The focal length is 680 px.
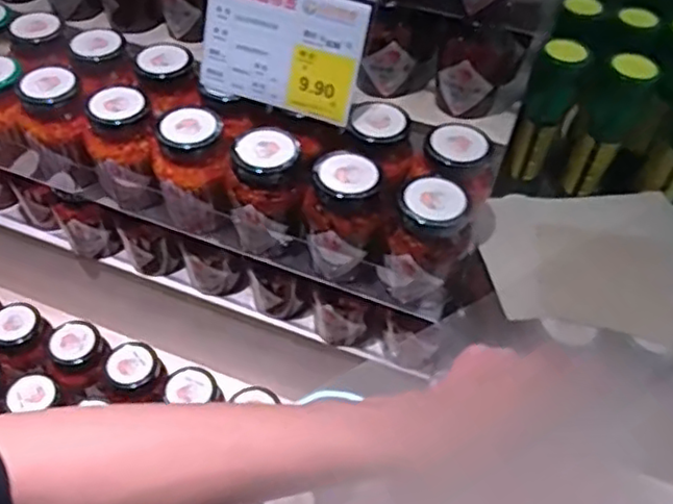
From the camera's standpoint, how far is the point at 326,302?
25.88 inches

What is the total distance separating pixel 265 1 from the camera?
58.1 cm

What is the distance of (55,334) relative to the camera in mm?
754

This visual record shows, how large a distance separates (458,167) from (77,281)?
520mm

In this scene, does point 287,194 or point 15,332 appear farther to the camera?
point 15,332

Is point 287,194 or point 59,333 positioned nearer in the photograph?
point 287,194

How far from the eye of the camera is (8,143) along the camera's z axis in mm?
725

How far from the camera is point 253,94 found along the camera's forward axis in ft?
2.019

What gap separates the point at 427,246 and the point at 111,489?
31.2 centimetres

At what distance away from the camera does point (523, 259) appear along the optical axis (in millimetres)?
655

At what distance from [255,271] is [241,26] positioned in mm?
229

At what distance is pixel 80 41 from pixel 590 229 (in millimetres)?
541

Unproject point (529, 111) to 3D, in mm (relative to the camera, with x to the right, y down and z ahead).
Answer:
(198, -144, 713)

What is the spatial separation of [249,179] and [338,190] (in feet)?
0.255

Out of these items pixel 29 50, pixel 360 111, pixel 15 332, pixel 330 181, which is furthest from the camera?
pixel 15 332

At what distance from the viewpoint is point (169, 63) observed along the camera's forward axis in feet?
2.154

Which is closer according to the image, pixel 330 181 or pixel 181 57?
pixel 330 181

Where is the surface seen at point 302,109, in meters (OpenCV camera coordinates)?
(-0.031, -0.126, 0.607)

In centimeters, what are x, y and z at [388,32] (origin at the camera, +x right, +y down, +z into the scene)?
(5.1, -21.9, 68.9)

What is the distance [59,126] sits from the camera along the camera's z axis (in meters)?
0.632

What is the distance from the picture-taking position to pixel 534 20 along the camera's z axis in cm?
73.2

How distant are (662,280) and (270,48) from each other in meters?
0.418

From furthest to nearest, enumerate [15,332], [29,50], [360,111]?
1. [15,332]
2. [29,50]
3. [360,111]
